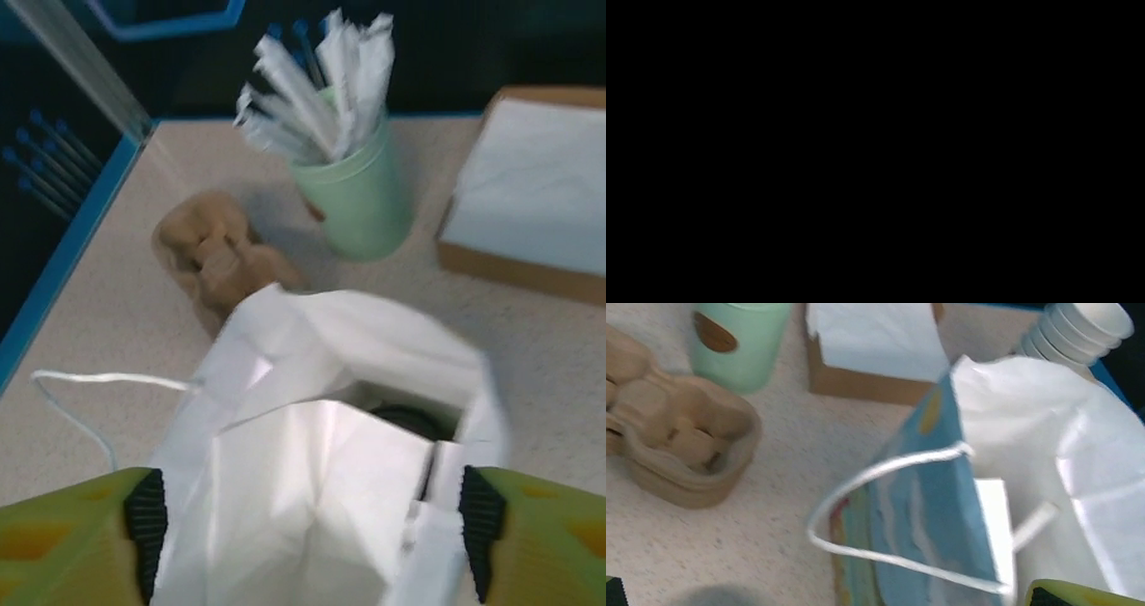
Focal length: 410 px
Sideways, where's the bag located at column 952, row 555 compared to the fingertips?
=> right by 64 mm
How far ahead of the fingertips, along the approach axis, is the bag located at column 952, row 555?
=> around 88 mm
